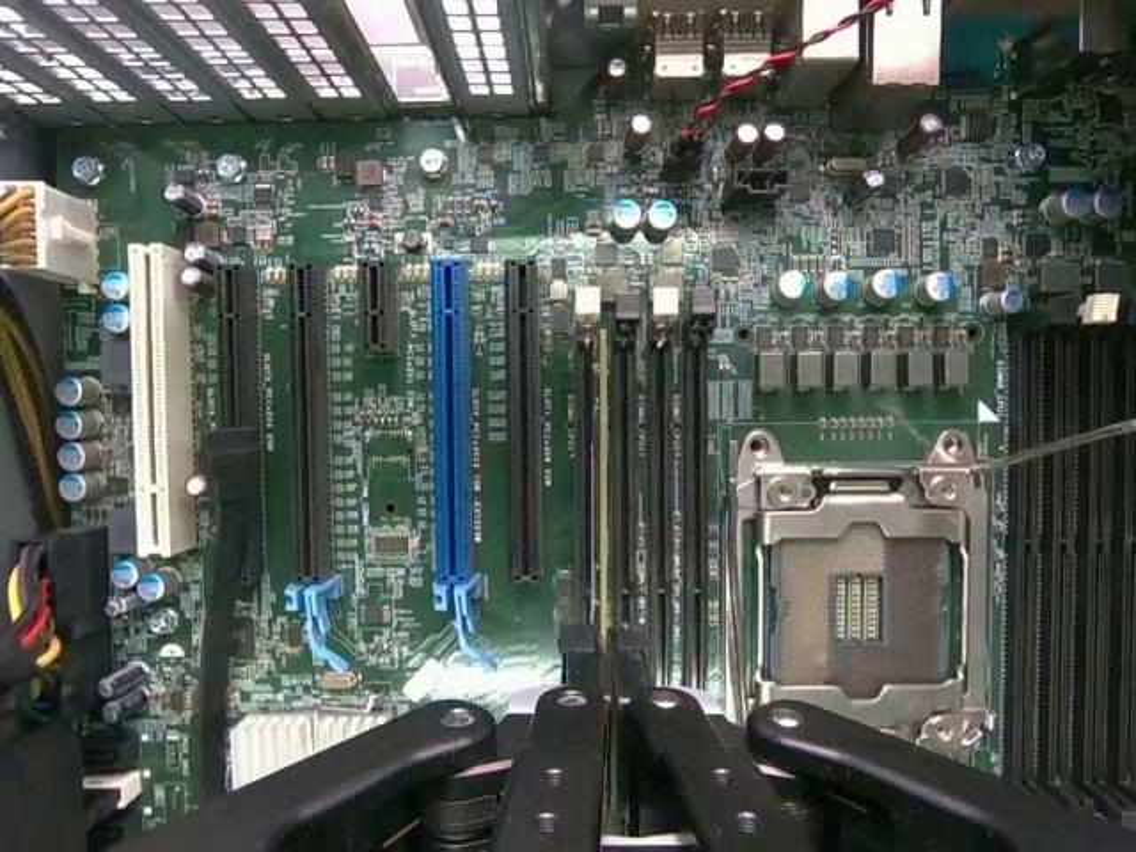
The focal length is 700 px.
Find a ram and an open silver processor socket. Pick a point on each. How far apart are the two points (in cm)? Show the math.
Ram: at (604, 481), depth ≈ 20.1 cm
Open silver processor socket: at (861, 588), depth ≈ 20.1 cm
Difference across the image ≈ 8.1 cm
Depth difference = 20.1 − 20.1 = 0.0 cm
Straight-line distance = √(difference across the image² + depth difference²) = √(8.1² + 0.0²) = 8.1 cm
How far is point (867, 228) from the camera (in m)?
0.200
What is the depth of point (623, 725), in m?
0.114
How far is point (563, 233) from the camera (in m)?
0.201
